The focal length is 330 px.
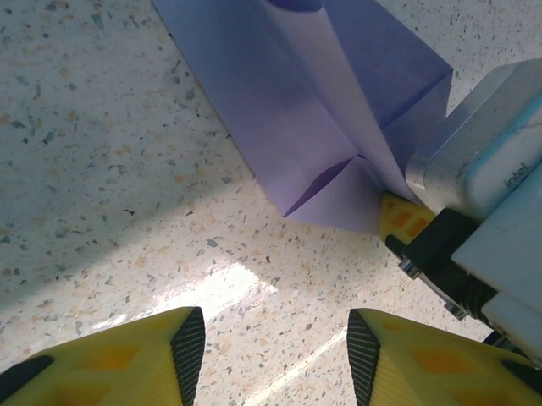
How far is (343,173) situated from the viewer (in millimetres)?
166

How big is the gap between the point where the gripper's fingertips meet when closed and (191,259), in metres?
0.052

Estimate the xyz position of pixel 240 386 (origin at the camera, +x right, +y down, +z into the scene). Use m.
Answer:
(-0.014, 0.086, 0.153)

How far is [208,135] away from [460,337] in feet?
0.337

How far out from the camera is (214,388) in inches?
5.73

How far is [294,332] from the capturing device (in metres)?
0.166

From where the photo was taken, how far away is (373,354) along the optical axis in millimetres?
71

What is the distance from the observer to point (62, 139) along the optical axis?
10.2 cm

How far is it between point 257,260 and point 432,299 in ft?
0.501

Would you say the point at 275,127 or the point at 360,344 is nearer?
the point at 360,344

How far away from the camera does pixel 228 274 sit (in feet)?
0.463

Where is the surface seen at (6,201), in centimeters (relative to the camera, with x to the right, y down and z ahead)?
(-7.9, 0.0, 9.7)

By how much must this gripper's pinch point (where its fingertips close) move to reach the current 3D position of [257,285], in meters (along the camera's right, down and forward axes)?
(-0.008, 0.003, 0.057)

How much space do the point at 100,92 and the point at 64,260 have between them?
0.184 feet

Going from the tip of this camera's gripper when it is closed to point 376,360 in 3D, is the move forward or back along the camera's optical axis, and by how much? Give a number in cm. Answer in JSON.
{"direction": "back", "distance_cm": 2.3}

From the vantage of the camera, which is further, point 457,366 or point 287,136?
point 287,136

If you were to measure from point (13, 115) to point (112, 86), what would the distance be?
0.029m

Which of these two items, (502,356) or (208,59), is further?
(208,59)

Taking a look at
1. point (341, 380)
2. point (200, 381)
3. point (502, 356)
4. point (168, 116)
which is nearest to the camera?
point (502, 356)

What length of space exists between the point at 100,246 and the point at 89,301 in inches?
0.77

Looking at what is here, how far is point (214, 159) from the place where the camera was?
13.1cm

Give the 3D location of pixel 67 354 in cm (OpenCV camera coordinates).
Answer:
(-4.0, 3.0, 6.4)

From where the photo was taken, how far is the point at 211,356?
0.143 metres

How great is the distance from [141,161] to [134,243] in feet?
0.096

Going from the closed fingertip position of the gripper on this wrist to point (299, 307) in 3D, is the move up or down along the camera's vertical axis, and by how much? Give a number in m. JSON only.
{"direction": "down", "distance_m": 0.019}

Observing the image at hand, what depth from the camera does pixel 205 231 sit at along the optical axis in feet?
0.435

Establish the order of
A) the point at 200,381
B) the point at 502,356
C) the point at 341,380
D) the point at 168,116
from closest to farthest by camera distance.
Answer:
the point at 502,356, the point at 168,116, the point at 200,381, the point at 341,380
